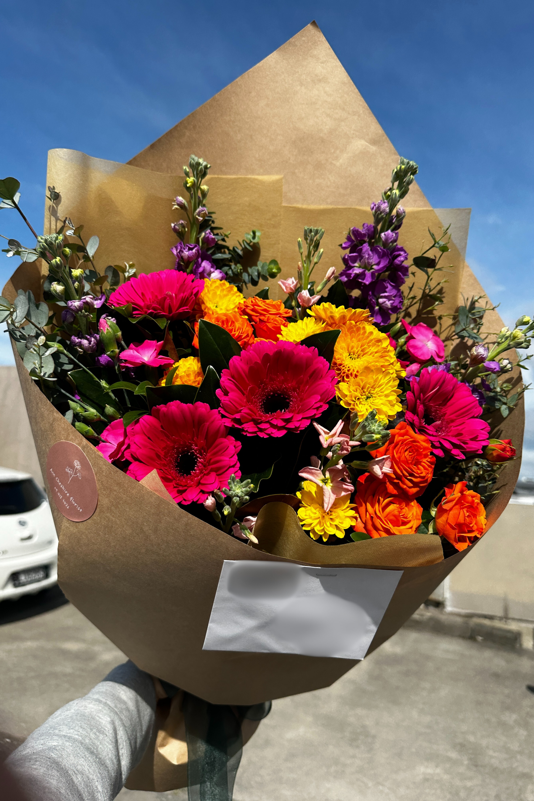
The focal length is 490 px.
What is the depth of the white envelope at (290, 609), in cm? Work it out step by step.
Edges: (212, 603), (383, 615)
Real size ≈ 18.8 cm
Size in pixels = √((383 − 212)² + (615 − 603)²) = 171 px
Distance = focal length × real size / size in pixels = 490 × 18.8 / 171 = 53.9 cm
